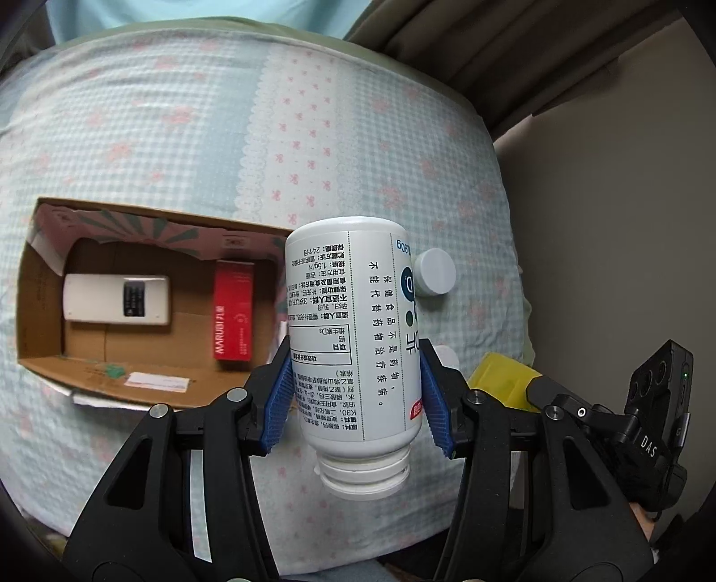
Query: For the log: distance between the white pill bottle at pixel column 354, row 340 and the point at column 536, row 87?
Result: 89 cm
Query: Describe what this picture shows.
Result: A black gripper with blue pads holds a white bottle upside down over a patterned cloth, beside an open cardboard box containing a red box and a white device.
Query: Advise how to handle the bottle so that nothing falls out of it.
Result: Turn it upright, opening facing up.
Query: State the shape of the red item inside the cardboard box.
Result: It is a rectangular box.
Query: Is the point at column 576, row 283 nearer the camera than the red packet at pixel column 233, row 311 is? Answer yes or no.
Result: No
